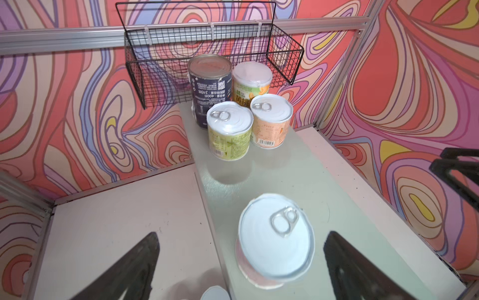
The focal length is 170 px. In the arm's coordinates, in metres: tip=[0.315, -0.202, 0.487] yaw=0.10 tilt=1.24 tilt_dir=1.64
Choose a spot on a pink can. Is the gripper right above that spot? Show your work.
Pink can: pixel (276, 241)
Where the gripper would land: (230, 283)
Gap right in the image ≈ 0.040 m
Gap up in the image ≈ 0.022 m
Image right, in the arm's axes = (cos(yaw), sin(yaw)) = (cos(0.10), sin(0.10)) = (0.995, 0.100)
Image up, in the arm's axes = (-sin(yaw), cos(yaw)) = (-0.100, 0.995)
Move = gap right × image right + gap up × image up = 0.040 × (0.995, 0.100) + 0.022 × (-0.100, 0.995) = (0.038, 0.026) m
Goal = tip + move = (0.315, -0.202) + (0.038, 0.026) = (0.353, -0.176) m
Length of the move = √(0.038² + 0.026²) = 0.046 m
Lined up (within 0.02 m)? 0.046 ≥ 0.02, so no
